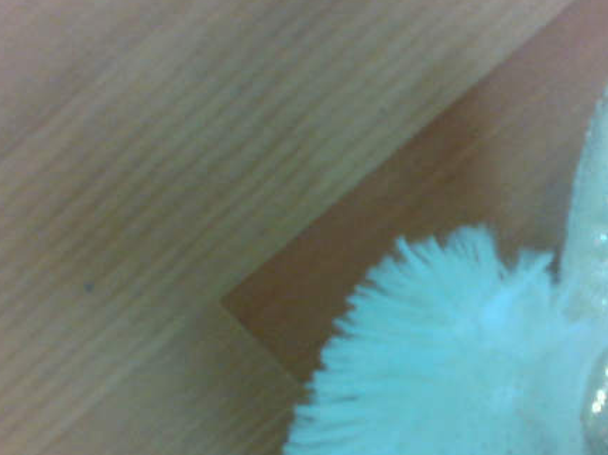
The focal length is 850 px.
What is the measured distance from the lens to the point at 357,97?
132mm

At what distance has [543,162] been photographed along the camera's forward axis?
0.444 ft

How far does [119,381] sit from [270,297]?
2.7 cm

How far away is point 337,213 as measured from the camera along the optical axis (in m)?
0.135

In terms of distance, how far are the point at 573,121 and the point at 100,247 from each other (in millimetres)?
76

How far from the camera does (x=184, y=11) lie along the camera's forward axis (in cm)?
12.7

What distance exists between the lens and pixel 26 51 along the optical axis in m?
0.126

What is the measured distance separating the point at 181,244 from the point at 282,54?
3.3 cm

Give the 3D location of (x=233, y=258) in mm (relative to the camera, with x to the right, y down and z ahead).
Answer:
(-11, 5, 134)

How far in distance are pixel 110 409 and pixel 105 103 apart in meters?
0.049

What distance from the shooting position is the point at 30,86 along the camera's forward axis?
12.7cm

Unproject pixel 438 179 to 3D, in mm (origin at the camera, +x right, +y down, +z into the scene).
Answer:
(21, -8, 135)

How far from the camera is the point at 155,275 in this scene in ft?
0.439

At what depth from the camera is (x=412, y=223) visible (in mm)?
135

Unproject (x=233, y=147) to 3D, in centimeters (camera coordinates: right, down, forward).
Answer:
(-1.1, -1.2, 13.1)

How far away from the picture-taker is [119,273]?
13.3 cm

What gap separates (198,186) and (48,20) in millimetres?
32

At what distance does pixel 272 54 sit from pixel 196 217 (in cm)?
2.7
